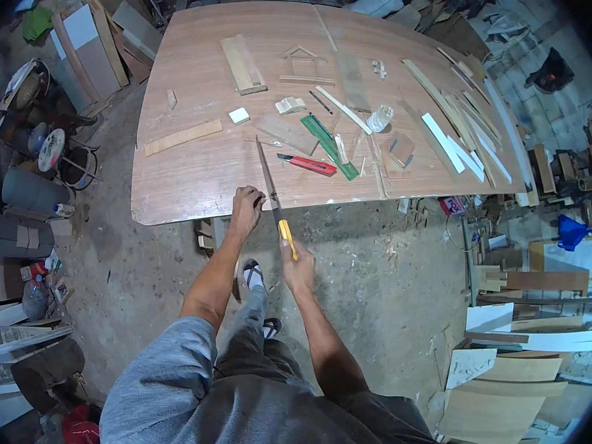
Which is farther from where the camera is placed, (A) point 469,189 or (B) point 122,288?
(B) point 122,288

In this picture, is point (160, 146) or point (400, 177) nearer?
point (160, 146)

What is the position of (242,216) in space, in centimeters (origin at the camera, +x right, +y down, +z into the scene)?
(-12.9, -1.3, 53.6)

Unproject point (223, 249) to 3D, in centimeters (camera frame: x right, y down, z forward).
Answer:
(-15.5, 5.9, 47.1)

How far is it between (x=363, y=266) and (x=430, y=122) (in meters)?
0.986

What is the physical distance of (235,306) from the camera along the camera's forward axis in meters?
1.233

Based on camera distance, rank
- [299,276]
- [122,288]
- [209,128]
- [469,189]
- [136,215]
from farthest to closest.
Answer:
[122,288] → [469,189] → [209,128] → [136,215] → [299,276]

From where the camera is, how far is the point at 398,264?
4.914 feet

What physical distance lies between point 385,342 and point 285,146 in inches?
59.54

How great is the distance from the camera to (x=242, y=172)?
630mm

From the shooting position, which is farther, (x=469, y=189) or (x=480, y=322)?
(x=480, y=322)

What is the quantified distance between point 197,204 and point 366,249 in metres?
1.176

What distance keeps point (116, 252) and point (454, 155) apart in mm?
1952

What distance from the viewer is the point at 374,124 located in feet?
2.263

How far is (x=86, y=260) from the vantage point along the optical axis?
1.061m

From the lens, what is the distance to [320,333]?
402 millimetres

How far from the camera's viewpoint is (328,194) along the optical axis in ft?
2.176

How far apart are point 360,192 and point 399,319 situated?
1.259 metres

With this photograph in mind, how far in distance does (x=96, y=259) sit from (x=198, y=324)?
1456 millimetres

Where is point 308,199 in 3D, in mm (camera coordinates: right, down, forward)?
(36, -65, 649)

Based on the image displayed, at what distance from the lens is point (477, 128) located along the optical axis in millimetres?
851

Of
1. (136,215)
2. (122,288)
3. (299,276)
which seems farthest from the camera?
(122,288)

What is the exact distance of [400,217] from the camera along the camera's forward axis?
155.0cm
